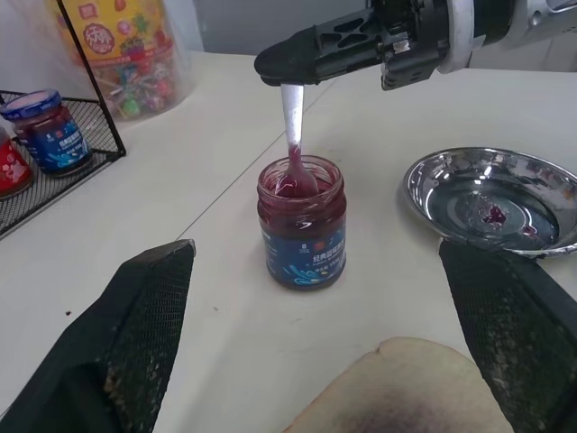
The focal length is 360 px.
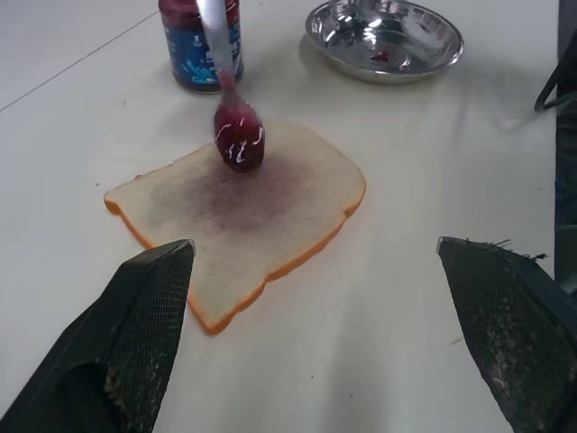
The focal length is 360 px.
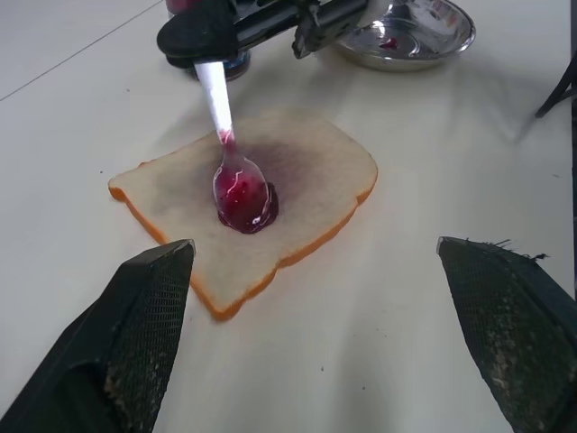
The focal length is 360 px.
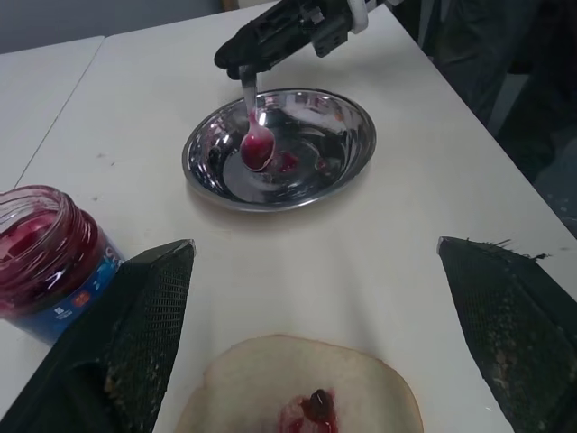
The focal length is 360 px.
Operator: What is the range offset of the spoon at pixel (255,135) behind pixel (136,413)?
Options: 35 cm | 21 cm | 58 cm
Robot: 21 cm
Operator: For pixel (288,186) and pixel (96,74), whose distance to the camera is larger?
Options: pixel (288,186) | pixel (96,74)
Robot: pixel (96,74)
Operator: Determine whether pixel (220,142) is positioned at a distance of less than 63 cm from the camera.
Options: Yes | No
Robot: Yes
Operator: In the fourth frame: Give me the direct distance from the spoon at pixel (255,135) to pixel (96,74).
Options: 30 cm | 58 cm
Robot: 30 cm
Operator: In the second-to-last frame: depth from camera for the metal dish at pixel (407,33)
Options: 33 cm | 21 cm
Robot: 33 cm
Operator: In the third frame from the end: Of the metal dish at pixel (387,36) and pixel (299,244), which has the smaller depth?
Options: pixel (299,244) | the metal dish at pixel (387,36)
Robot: pixel (299,244)
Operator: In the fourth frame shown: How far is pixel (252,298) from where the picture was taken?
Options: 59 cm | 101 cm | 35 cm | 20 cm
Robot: 20 cm
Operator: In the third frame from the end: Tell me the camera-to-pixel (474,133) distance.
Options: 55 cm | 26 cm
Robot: 26 cm
